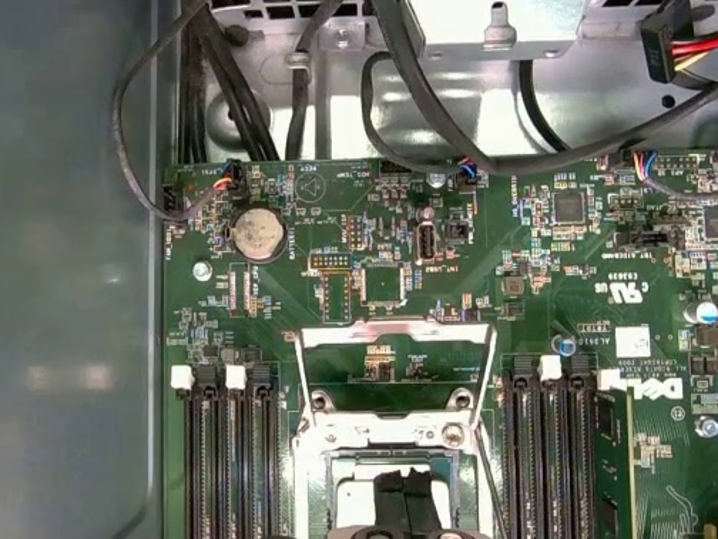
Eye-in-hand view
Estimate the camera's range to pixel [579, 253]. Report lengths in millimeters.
224 mm
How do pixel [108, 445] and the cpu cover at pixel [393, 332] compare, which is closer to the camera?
pixel [108, 445]
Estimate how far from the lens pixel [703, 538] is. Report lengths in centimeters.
21.7 cm
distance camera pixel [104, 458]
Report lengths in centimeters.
17.9 cm
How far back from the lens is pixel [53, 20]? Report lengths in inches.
6.0 in
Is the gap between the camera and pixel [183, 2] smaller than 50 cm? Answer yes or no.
yes
